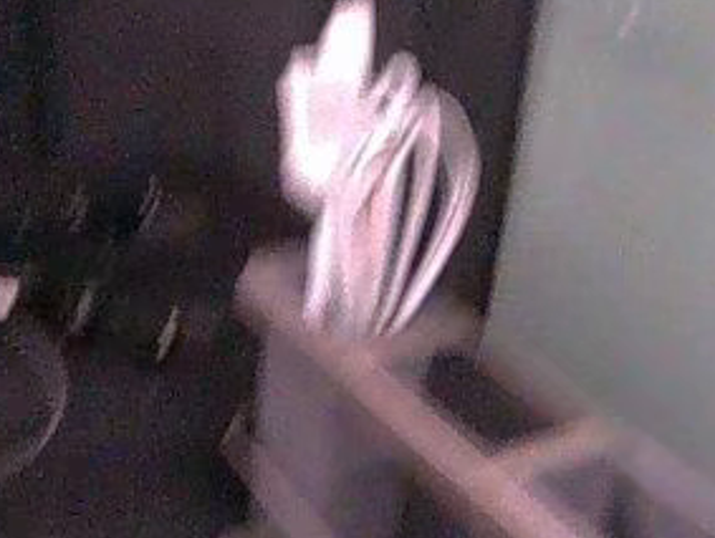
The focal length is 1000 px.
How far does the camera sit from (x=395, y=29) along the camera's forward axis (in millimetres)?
1002

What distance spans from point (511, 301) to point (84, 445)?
0.666 meters

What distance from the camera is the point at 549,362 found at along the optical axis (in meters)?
1.089

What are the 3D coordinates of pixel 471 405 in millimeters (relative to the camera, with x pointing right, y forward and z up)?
(39, 344, -47)

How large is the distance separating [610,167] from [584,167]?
30mm

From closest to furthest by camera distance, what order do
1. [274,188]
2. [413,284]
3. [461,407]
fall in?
1. [461,407]
2. [413,284]
3. [274,188]

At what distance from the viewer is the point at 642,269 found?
3.171 feet

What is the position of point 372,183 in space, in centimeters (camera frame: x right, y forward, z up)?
(0.5, 36.6, 3.1)

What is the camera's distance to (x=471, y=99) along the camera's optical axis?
1.021 metres

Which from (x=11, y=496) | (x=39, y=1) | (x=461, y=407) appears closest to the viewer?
(x=461, y=407)

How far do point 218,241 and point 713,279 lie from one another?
1.447ft

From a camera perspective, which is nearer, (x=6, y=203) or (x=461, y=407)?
(x=461, y=407)

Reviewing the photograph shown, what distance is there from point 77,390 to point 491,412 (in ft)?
1.076

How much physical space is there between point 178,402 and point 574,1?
0.603 m

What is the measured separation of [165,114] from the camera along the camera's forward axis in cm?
96.1

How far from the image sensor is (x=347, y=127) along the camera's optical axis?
36.9 centimetres

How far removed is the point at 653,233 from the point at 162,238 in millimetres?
557

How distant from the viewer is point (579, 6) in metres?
0.974

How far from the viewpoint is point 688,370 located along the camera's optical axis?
947 mm

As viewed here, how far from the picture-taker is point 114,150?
95.4cm

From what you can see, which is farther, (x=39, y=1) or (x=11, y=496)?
(x=39, y=1)

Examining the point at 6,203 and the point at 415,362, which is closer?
the point at 415,362

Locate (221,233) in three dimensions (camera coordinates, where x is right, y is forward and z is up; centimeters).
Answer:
(-11.5, 82.9, 2.9)
